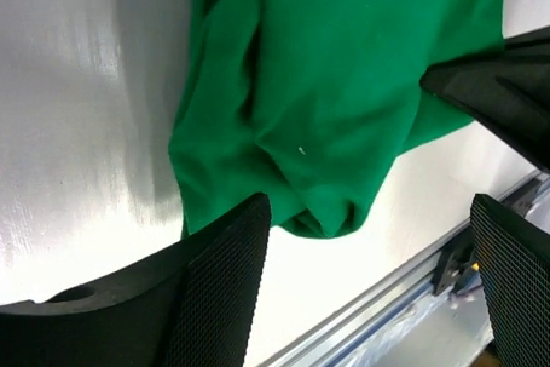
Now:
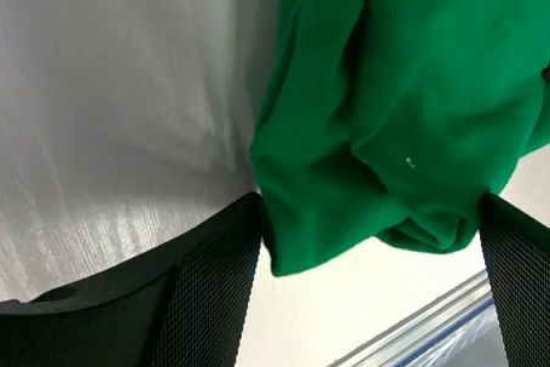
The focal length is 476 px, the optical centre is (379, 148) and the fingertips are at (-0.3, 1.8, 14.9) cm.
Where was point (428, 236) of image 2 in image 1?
[319, 226]
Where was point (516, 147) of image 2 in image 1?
[395, 144]
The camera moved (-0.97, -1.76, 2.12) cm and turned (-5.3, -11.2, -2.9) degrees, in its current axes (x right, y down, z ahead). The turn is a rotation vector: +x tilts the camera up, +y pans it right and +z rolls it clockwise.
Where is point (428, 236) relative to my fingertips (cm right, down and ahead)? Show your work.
Same point in image 1: (319, 226)
Lens distortion: small
Corrected for the turn = (319, 226) rotated by (5.3, 11.2, 2.9) degrees = (410, 180)
Disparity in y = 180 - 236 = -56 px
Pixels from centre = 180 - 148 = 32 px
Depth = (focal length * move down - pixels from centre * move ahead) / disparity = (476 * (-1.76) - 32 * 2.12) / (-56) = (-837.76 - 67.84) / (-56) = -905.6 / (-56) = 16.2 cm
Right of the camera = (x - centre x) * depth / focal length = (428 - 379) * 16.2 / 476 = 1.7 cm
Down from the camera = (y - centre y) * depth / focal length = (236 - 148) * 16.2 / 476 = 3.0 cm
From the fingertips = (right, down, depth) - fingertips = (1.7, 3.0, 16.2) - (-0.3, 1.8, 14.9) = (2.0, 1.2, 1.3) cm
Between the fingers? maybe
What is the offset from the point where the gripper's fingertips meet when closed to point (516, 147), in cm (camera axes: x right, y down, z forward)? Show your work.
Same point in image 1: (395, 144)
Lens distortion: small
Corrected for the turn = (395, 144) rotated by (5.3, 11.2, 2.9) degrees = (492, 102)
Disparity in y = 102 - 147 = -45 px
Pixels from centre = 102 - 148 = -46 px
Depth = (focal length * move down - pixels from centre * move ahead) / disparity = (476 * (-1.76) - (-46) * 2.12) / (-45) = (-837.76 - (-97.52)) / (-45) = -740.24 / (-45) = 16.4 cm
Right of the camera = (x - centre x) * depth / focal length = (516 - 379) * 16.4 / 476 = 4.7 cm
Down from the camera = (y - centre y) * depth / focal length = (147 - 148) * 16.4 / 476 = 0.0 cm
From the fingertips = (right, down, depth) - fingertips = (4.7, 0.0, 16.4) - (-0.3, 1.8, 14.9) = (5.0, -1.8, 1.5) cm
Between the fingers? no
